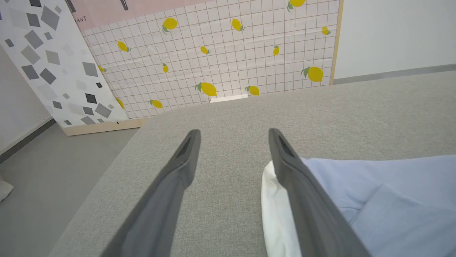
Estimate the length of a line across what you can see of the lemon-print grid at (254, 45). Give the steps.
Physical size ~ 121.4 cm
Edges: (106, 72), (335, 31)
Size in pixels = sqrt((335 - 106)**2 + (72 - 31)**2) = 233 px
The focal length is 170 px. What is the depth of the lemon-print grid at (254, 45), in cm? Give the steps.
Depth = focal length * physical size / size in pixels = 170 * 121.4 / 233 = 88.6 cm
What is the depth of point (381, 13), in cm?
90.3
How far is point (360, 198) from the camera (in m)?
0.200
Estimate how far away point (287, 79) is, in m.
0.948
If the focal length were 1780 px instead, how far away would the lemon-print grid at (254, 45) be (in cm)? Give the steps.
Depth = focal length * physical size / size in pixels = 1780 * 121.4 / 233 = 927.4 cm
